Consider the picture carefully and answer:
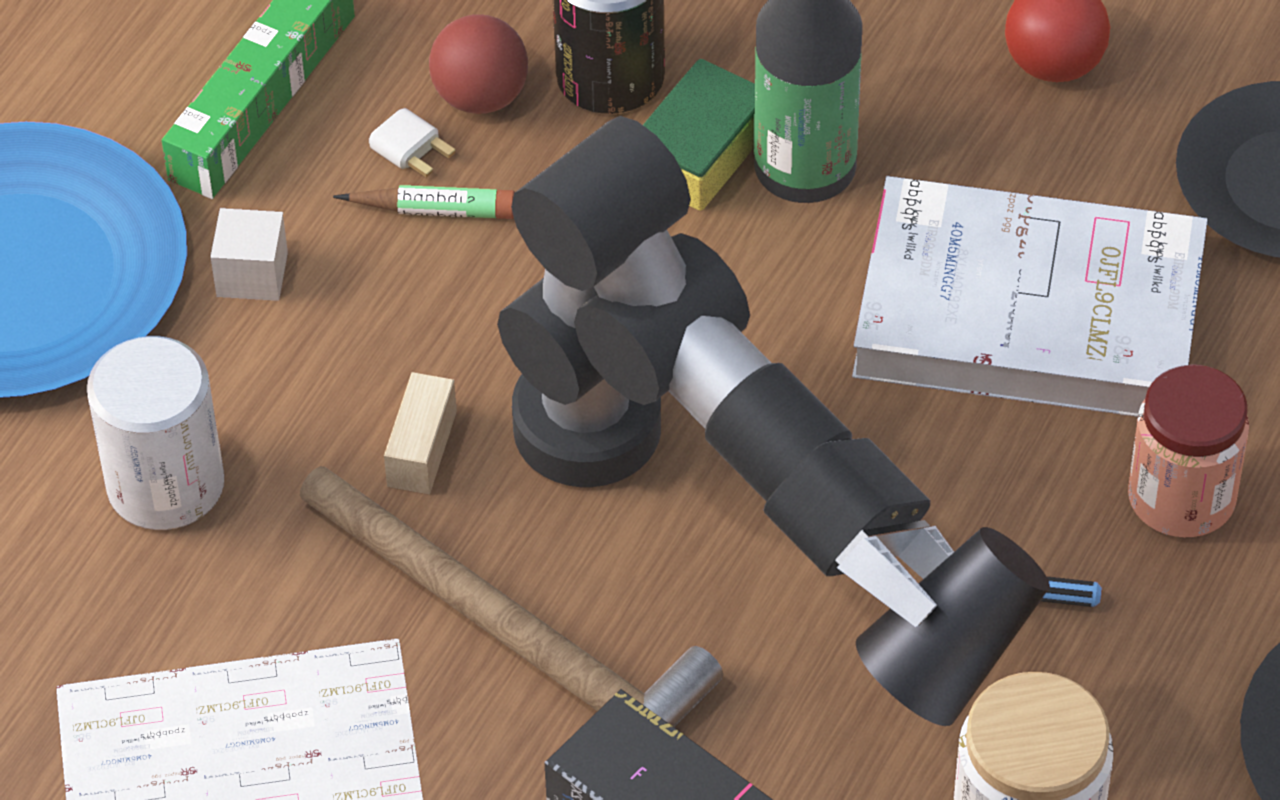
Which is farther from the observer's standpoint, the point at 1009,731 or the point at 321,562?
the point at 321,562

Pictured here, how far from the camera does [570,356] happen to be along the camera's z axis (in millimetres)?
2501

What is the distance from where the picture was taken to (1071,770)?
2.318m

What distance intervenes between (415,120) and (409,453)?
291 millimetres

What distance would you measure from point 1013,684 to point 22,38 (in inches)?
35.55

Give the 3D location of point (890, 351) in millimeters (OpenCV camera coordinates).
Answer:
(159, -31, 2631)

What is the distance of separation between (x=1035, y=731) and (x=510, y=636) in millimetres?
356

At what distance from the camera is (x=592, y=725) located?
217.6cm

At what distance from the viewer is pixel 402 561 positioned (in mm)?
2554

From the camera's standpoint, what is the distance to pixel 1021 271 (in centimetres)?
266.8

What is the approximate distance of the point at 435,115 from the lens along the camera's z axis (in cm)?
279.8

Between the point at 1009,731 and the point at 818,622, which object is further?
the point at 818,622

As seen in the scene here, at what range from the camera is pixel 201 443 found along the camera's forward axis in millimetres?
2544

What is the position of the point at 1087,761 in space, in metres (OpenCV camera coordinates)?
(0.251, 0.203, 2.321)

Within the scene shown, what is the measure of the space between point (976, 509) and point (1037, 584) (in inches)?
8.43

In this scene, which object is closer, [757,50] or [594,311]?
[594,311]

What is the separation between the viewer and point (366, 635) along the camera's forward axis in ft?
8.347
